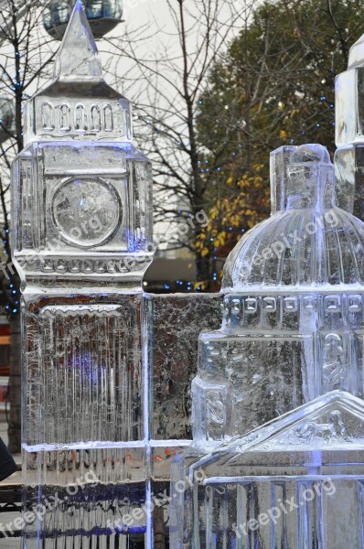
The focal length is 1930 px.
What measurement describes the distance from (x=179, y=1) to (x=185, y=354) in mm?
11446

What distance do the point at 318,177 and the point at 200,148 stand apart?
50.9 feet

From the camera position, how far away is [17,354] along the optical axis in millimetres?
19469

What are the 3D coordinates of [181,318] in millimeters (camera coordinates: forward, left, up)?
(7670, 2, -176)

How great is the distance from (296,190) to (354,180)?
4.55 ft

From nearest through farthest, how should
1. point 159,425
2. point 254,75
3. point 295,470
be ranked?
point 295,470
point 159,425
point 254,75

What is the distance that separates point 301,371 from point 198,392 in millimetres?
371

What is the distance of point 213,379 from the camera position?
6749mm

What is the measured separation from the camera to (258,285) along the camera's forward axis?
6876 mm

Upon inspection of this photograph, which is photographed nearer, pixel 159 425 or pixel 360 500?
pixel 360 500

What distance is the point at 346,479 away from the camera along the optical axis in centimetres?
647

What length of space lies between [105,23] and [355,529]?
13.4 meters

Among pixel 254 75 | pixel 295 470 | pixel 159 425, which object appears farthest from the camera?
pixel 254 75

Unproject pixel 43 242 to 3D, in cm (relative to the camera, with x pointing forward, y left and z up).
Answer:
(735, 53, 12)

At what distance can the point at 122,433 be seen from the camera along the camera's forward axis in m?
7.51

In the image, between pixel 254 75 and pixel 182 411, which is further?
pixel 254 75

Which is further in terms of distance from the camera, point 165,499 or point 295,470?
point 165,499

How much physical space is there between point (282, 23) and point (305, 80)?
1828 millimetres

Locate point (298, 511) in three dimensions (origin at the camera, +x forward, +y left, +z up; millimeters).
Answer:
(6451, -390, -794)

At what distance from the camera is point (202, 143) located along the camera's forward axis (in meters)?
20.6

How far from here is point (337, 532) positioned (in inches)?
255

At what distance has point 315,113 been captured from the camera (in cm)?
1922

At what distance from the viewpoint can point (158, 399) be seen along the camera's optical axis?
25.1 ft
